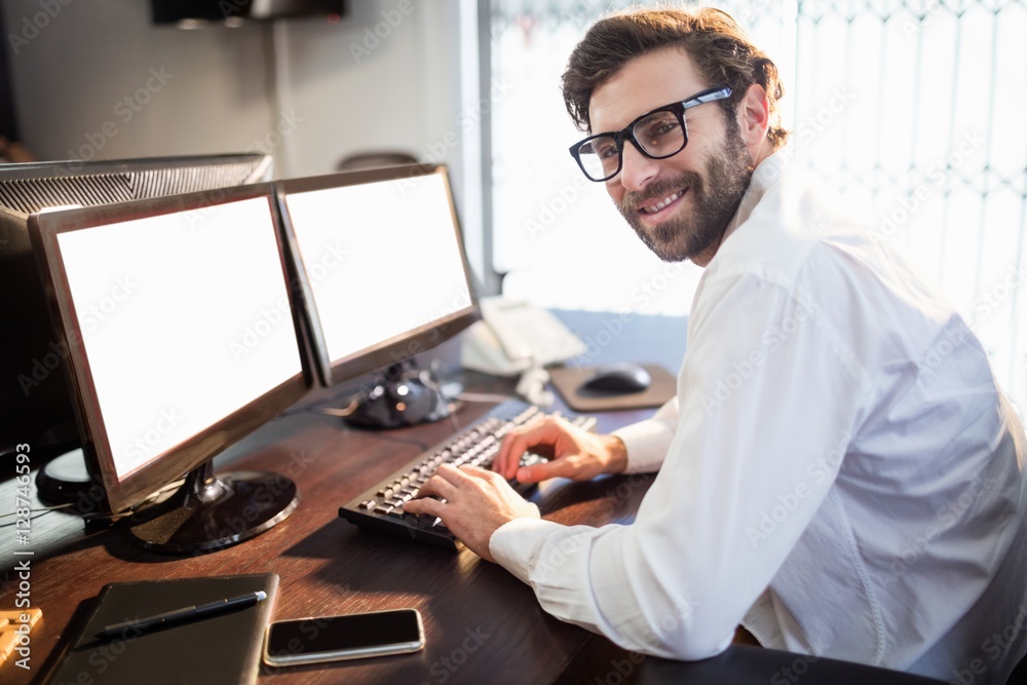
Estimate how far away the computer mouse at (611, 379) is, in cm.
169.6
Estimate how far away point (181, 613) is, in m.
0.89
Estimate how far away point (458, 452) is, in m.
1.23
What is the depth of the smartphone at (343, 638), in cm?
86.4
